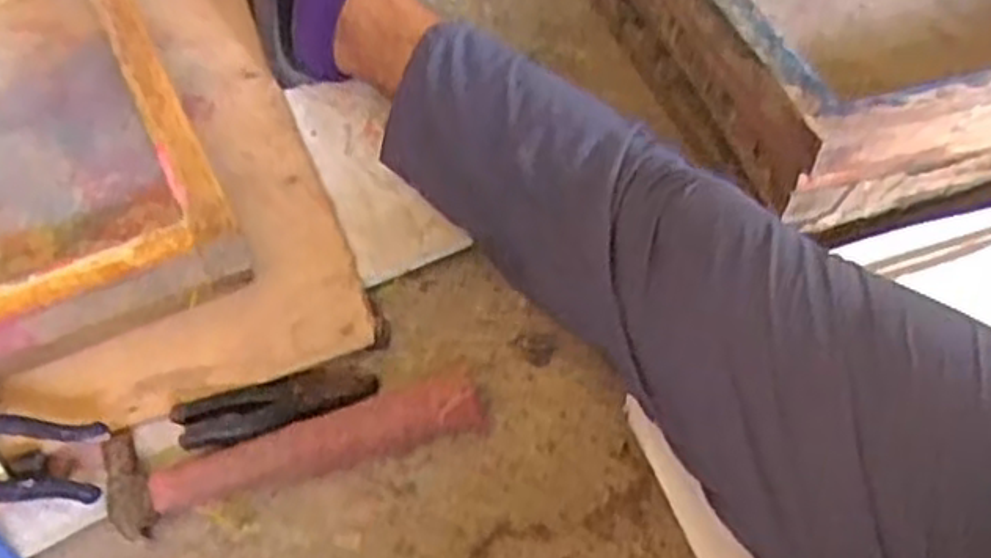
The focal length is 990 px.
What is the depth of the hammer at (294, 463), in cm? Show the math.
Edge pixels: (105, 492), (486, 420)
Actual size parallel to the image plane ≈ 27.6 cm
Size in pixels = sqrt((486 - 105)^2 + (492 - 420)^2) = 388 px
Distance = focal length * actual size / size in pixels = 990 * 27.6 / 388 = 70.4 cm
